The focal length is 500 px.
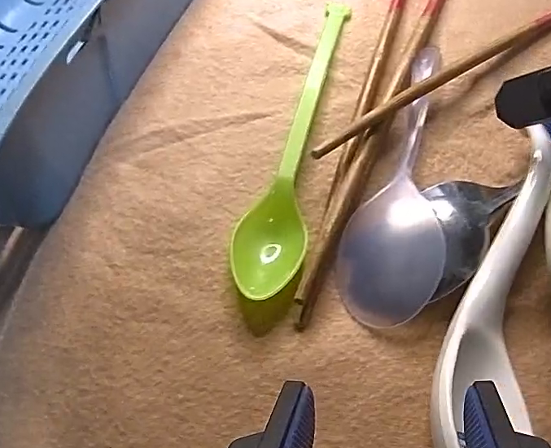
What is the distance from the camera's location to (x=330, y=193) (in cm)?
18.1

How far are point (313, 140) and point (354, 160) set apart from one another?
22 millimetres

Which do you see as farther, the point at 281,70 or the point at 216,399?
the point at 281,70

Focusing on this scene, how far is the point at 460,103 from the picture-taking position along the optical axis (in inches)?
8.47

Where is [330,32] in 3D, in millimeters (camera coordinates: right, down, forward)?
(24, -95, 238)

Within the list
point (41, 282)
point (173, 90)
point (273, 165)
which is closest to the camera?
point (41, 282)

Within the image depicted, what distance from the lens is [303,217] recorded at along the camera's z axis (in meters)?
0.172

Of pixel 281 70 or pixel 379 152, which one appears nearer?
pixel 379 152

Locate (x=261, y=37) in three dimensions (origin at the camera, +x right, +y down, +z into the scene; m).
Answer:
(-0.010, -0.092, 0.237)

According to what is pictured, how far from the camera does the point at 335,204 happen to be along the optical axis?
6.95 inches

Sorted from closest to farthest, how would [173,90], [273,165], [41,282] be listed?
[41,282] < [273,165] < [173,90]

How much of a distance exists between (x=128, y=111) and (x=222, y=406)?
137 mm

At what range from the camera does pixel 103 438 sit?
13.8 cm

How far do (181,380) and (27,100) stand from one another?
0.103m

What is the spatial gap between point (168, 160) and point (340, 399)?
0.363ft

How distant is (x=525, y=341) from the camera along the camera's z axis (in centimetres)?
15.0

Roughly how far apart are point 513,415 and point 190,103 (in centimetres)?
17.4

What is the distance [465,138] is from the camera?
0.203 m

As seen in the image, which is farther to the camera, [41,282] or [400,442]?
[41,282]

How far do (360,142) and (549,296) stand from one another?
93mm

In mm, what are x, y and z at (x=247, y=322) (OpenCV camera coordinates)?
(-9, 30, 156)

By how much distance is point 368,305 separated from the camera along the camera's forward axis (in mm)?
157

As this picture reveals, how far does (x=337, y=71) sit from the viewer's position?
0.737ft
